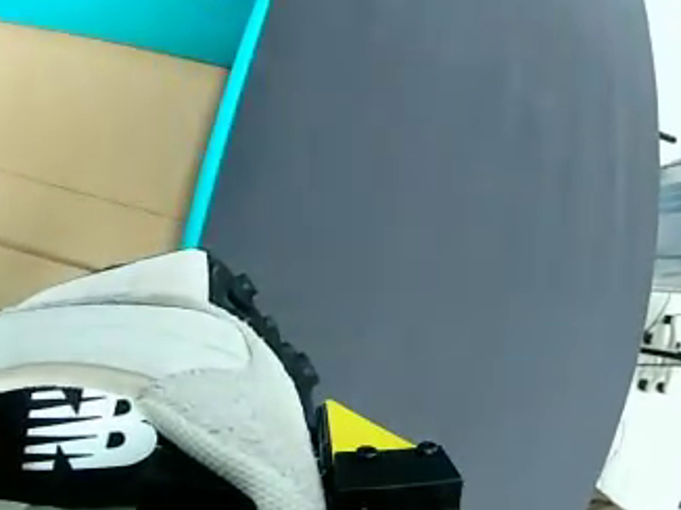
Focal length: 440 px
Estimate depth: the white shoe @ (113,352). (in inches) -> 3.1
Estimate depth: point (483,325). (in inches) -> 18.3
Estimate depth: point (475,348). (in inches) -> 18.1
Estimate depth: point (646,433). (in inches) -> 68.9
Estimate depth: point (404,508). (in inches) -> 3.1
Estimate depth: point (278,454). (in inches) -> 3.1
